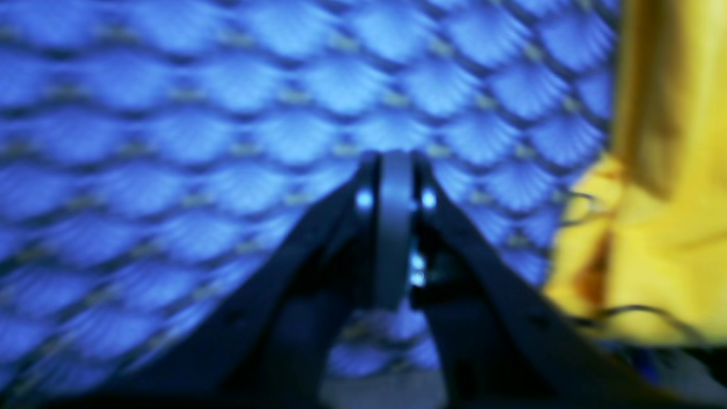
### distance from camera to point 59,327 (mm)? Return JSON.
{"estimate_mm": 157}

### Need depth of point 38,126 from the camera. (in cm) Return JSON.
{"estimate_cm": 14.0}

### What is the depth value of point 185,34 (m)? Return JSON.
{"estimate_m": 0.136}

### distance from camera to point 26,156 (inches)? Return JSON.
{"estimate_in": 5.6}

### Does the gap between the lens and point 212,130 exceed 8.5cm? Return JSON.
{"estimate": true}

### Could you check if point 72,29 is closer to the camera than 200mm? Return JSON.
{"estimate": true}

